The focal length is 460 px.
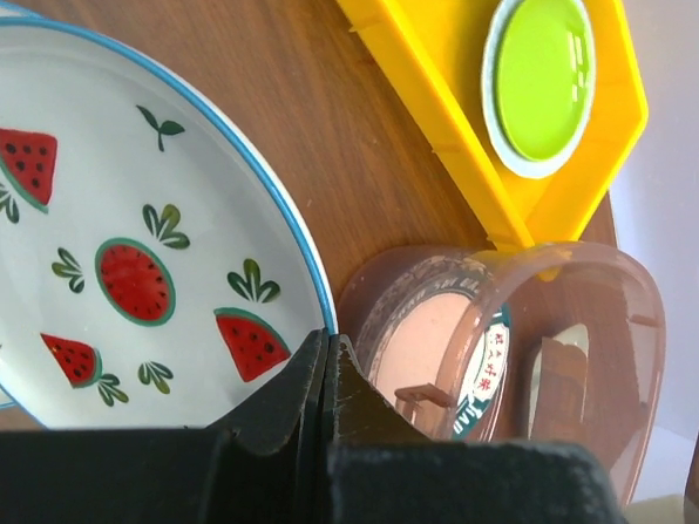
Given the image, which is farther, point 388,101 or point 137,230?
point 388,101

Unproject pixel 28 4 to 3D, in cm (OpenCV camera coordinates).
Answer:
(-16.5, -13.3, 23.7)

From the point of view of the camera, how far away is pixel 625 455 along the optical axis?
45.9 cm

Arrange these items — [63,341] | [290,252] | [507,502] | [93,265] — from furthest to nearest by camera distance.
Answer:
[63,341] > [93,265] > [290,252] > [507,502]

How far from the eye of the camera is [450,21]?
395mm

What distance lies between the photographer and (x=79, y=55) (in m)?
0.15

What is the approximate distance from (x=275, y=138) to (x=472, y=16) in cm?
22.2

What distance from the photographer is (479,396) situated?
49.2cm

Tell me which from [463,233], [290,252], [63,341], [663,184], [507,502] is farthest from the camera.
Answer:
[663,184]

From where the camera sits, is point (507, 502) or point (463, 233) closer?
point (507, 502)

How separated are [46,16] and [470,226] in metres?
0.38

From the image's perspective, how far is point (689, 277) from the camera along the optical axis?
652mm

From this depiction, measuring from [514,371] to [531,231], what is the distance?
17.3 cm

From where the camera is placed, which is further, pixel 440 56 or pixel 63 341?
pixel 440 56

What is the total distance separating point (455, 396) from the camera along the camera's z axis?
248 millimetres

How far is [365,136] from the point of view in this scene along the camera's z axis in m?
0.37

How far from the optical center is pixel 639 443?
45.0cm

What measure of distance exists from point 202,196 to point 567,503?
0.15m

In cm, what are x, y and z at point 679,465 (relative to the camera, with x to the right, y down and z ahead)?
(64.0, 39.6, 86.3)

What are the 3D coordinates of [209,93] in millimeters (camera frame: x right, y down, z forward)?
(-91, -109, 297)

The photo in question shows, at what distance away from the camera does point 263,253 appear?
0.16 metres

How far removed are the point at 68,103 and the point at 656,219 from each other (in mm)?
709

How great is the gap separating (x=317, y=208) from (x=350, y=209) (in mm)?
32
